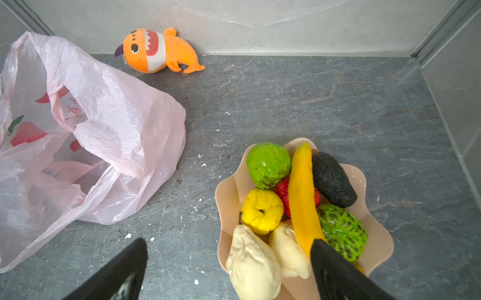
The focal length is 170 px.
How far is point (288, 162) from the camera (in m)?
0.270
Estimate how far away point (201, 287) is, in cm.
28.5
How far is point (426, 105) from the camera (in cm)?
39.1
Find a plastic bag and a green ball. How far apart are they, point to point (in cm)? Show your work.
Plastic bag: at (92, 130), depth ≈ 22.1 cm
Green ball: at (268, 161), depth ≈ 25.9 cm
Difference in the image plane ≈ 24.2 cm
Depth difference = 25.9 - 22.1 = 3.8 cm
Total distance = √(difference in the image plane² + depth difference²) = √(24.2² + 3.8²) = 24.5 cm
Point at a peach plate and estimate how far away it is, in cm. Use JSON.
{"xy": [234, 188], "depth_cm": 30.5}
